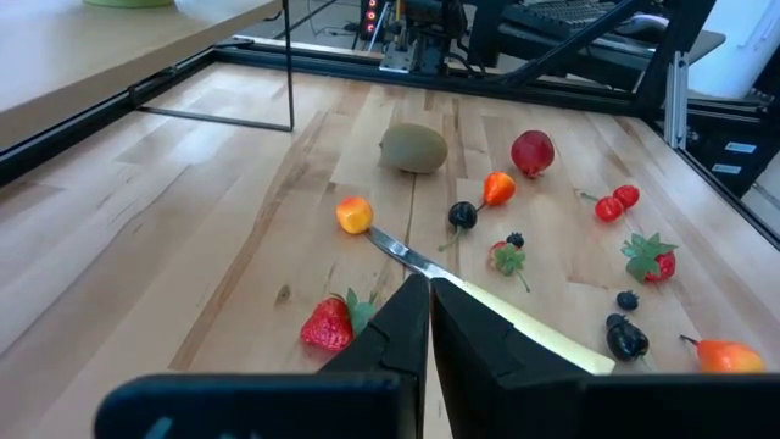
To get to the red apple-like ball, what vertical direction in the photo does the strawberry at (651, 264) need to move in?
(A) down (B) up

B

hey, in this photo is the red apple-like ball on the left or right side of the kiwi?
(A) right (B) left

A

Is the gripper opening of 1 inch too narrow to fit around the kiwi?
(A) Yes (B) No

A

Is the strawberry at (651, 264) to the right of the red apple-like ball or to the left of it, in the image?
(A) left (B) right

B

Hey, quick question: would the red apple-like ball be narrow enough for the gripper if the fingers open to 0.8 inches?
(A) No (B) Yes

A

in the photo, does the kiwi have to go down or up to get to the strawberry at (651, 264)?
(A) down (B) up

A

